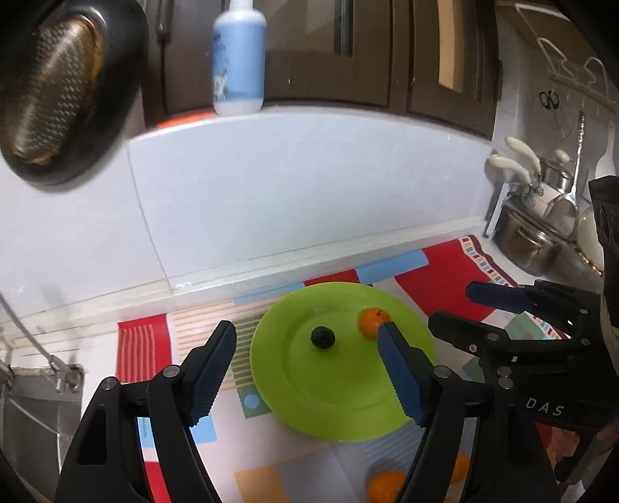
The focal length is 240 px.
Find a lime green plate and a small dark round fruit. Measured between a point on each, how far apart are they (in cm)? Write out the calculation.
Lime green plate: at (329, 395), depth: about 22.6 cm
Small dark round fruit: at (323, 337), depth: about 26.2 cm
Gap across the image: about 5.6 cm
Depth gap = 26.2 - 22.6 = 3.6 cm
Distance = sqrt(gap across the image^2 + depth gap^2) = sqrt(5.6^2 + 3.6^2) = 6.7 cm
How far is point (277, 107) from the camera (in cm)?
24.7
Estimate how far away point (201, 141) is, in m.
0.205
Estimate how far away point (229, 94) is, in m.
0.194
